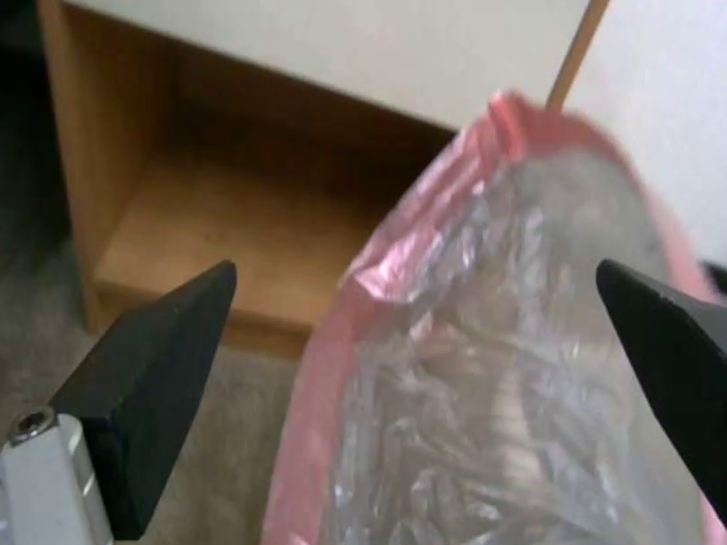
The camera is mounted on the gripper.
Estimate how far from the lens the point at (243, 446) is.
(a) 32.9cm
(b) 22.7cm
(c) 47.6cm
c

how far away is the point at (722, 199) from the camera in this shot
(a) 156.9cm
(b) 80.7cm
b

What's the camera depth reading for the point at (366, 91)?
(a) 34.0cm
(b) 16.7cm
a

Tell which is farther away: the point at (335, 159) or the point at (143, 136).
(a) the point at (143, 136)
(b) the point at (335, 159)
b

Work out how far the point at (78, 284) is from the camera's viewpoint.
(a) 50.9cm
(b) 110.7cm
a

